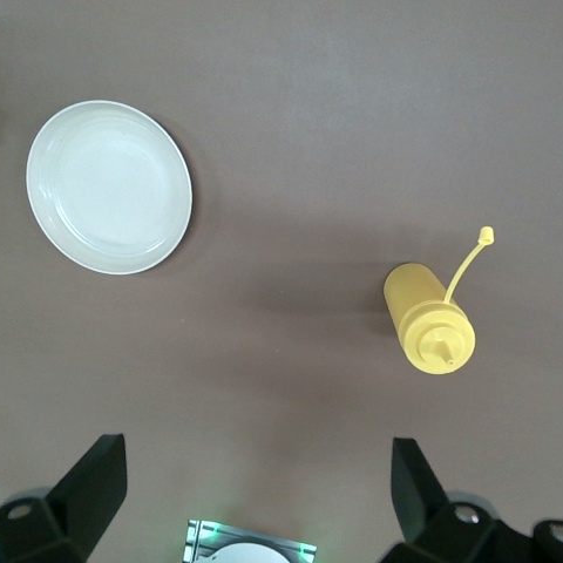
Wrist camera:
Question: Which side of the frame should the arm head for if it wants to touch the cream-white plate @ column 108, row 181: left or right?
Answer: left

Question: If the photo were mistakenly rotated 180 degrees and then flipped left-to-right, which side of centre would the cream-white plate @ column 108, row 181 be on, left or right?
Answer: left

